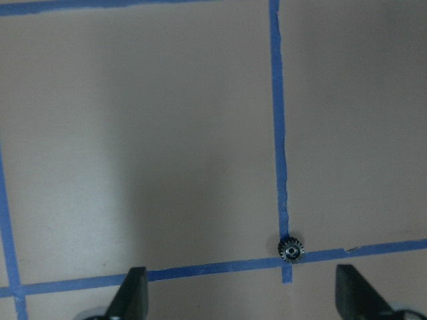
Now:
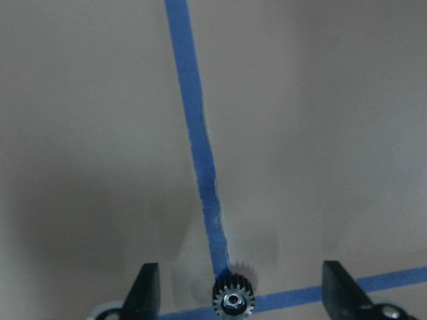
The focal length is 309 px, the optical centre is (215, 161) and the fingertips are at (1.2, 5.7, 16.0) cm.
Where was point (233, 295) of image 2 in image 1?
[291, 247]
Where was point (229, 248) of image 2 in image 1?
[289, 221]
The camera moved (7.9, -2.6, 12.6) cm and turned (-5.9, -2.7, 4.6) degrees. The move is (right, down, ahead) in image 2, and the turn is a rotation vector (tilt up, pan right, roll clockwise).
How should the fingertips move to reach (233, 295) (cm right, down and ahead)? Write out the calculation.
Match in image 1: (291, 247)
Lens distortion: small
With the camera's turn undone = (291, 247) rotated by (5.9, 2.7, -4.6) degrees = (310, 208)
Shift in y = 208 - 295 = -87 px
Pixels from centre = 208 - 161 = 47 px
Depth = (focal length * move down - pixels from centre * move ahead) / shift = (309 * (-2.6) - 47 * 12.6) / (-87) = (-803.4 - 592.2) / (-87) = -1395.6 / (-87) = 16.0 cm
Right of the camera = (x - centre x) * depth / focal length = (233 - 215) * 16.0 / 309 = 0.9 cm
Down from the camera = (y - centre y) * depth / focal length = (295 - 161) * 16.0 / 309 = 6.9 cm
Offset = (right, down, depth) - fingertips = (0.9, 6.9, 16.0) - (1.2, 5.7, 16.0) = (-0.3, 1.2, 0.0) cm
Is that point where the fingertips would close? maybe
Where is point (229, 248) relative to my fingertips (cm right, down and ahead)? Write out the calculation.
Match in image 1: (289, 221)
Lens distortion: small
With the camera's turn undone = (289, 221) rotated by (5.9, 2.7, -4.6) degrees = (307, 182)
Shift in x = 307 - 229 = 78 px
Pixels from centre = 307 - 215 = 92 px
Depth = (focal length * move right - pixels from centre * move ahead) / shift = (309 * 7.9 - 92 * 12.6) / 78 = (2441.1 - 1159.2) / 78 = 1281.9 / 78 = 16.4 cm
Right of the camera = (x - centre x) * depth / focal length = (229 - 215) * 16.4 / 309 = 0.7 cm
Down from the camera = (y - centre y) * depth / focal length = (248 - 161) * 16.4 / 309 = 4.6 cm
Offset = (right, down, depth) - fingertips = (0.7, 4.6, 16.4) - (1.2, 5.7, 16.0) = (-0.5, -1.1, 0.4) cm
Is that point where the fingertips would close? maybe
